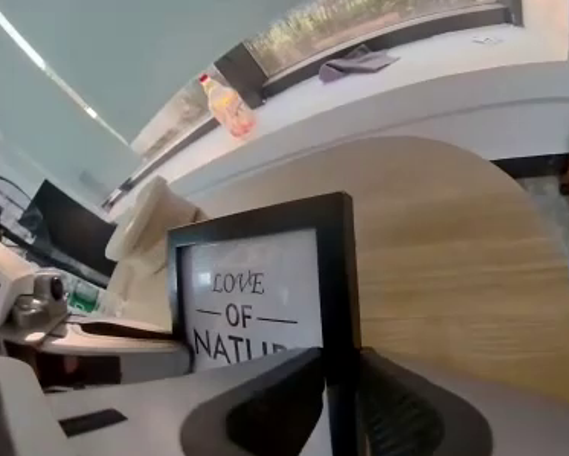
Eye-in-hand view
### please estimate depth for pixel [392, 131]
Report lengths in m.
I'd say 0.54 m.

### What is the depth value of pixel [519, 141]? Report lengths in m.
It's 0.39 m away.

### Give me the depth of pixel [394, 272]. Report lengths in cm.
The camera is 17 cm from pixel [394, 272].

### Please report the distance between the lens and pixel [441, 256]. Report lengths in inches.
It's roughly 6 in from the lens.

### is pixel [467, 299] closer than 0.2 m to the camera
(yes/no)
Yes.

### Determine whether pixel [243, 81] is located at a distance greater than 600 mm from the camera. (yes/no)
Yes.

